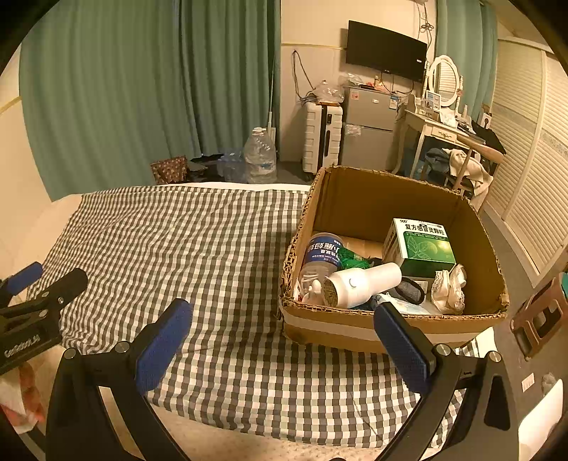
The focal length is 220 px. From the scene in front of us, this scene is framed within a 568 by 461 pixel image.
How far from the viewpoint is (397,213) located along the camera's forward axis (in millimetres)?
341

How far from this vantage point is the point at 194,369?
247 mm

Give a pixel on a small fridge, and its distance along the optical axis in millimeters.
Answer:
(369, 128), 1409 millimeters

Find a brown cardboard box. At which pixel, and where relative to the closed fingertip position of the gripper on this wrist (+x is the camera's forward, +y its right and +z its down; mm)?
(472,220), offset (130, 306, -66)

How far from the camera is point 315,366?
0.827 ft

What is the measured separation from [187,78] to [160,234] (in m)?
1.921

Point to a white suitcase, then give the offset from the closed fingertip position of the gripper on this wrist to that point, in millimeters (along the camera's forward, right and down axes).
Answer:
[323, 138], offset (1371, 290, -778)

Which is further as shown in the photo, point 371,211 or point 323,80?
point 323,80

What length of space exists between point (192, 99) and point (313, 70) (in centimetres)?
114.2

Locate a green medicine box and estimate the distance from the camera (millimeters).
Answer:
(422, 245), 252 millimeters

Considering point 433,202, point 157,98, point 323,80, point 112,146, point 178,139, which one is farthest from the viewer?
point 178,139

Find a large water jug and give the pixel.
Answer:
[261,156]

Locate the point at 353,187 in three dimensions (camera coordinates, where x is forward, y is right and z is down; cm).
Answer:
(33.0, 10.9, -8.1)

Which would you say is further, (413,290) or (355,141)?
(355,141)

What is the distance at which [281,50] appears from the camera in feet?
4.384

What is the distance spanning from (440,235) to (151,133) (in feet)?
6.068

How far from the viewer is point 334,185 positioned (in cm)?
33.3

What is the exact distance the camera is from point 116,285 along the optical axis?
332 mm

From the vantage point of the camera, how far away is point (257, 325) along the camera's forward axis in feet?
0.973

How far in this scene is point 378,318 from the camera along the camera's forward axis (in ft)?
0.317

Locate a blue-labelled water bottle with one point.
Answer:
(321,255)

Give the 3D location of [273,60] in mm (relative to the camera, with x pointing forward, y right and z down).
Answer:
(1418, -92, -1528)

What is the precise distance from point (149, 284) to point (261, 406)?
28.0cm
